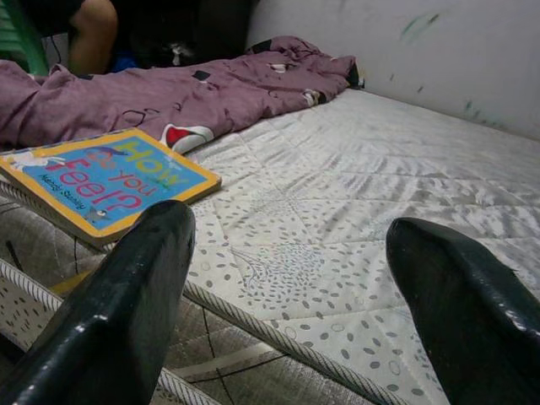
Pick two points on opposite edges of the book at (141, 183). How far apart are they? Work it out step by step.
Real size ~ 20.5 cm
Endpoints: (28, 204), (210, 171)
Apparent size = sqrt((210 - 28)**2 + (204 - 171)**2) = 185 px
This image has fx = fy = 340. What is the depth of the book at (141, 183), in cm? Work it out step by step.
Depth = focal length * real size / apparent size = 340 * 20.5 / 185 = 37.7 cm
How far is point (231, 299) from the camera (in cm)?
28.5
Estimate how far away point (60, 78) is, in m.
0.527
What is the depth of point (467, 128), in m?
1.154
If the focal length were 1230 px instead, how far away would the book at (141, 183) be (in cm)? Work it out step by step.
Depth = focal length * real size / apparent size = 1230 * 20.5 / 185 = 136.3 cm
